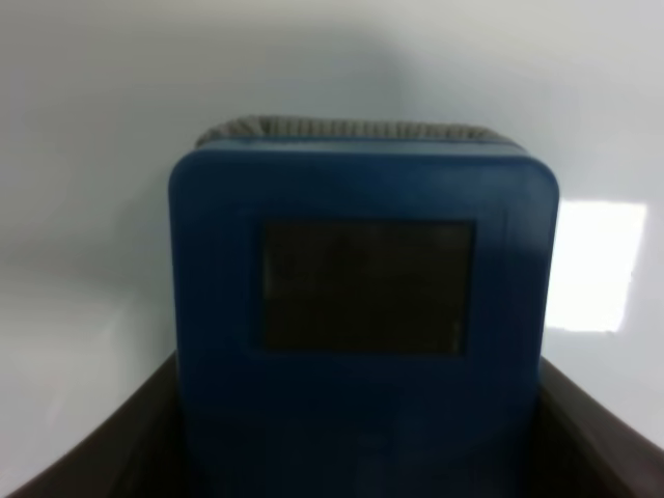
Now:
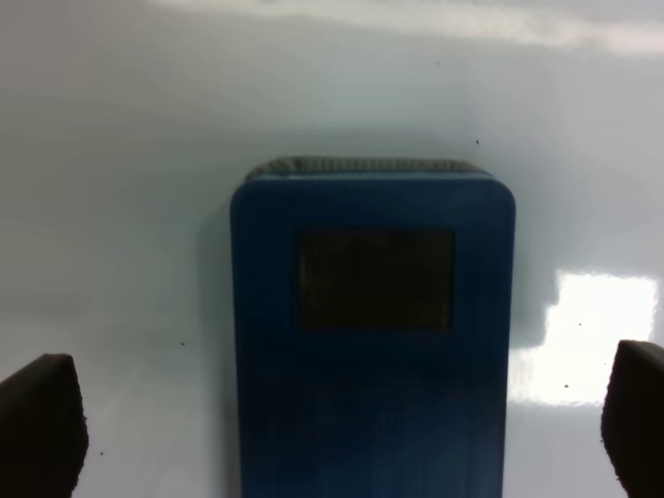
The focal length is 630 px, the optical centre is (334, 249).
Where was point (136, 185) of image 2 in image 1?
[185, 132]
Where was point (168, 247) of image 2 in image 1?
hidden
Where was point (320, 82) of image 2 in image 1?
[386, 23]
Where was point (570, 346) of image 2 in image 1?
[629, 306]
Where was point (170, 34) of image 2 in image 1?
out of view
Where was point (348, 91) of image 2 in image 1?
[416, 34]
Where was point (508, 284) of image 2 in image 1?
moved
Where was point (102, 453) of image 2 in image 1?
hidden
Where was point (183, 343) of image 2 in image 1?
hidden
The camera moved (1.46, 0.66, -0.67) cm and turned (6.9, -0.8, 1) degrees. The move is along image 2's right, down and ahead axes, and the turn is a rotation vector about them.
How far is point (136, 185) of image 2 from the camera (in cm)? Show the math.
In image 1: (185, 132)
Lens distortion: small
With the camera's turn undone = (185, 132) rotated by (-6.9, 0.8, -1) degrees = (195, 212)
Disparity in x = 195 − 136 = 59 px
Pixels from centre = 195 − 334 = -139 px
Depth = (focal length × move right − pixels from centre × move ahead) ÷ disparity = (630 × 1.46 − (-139) × (-0.67)) ÷ 59 = (919.8 − 93.13) ÷ 59 = 826.67 ÷ 59 = 14.0 cm
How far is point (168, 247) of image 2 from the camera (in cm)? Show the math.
In image 1: hidden, so can't triangulate
Depth ≈ 14.5 cm
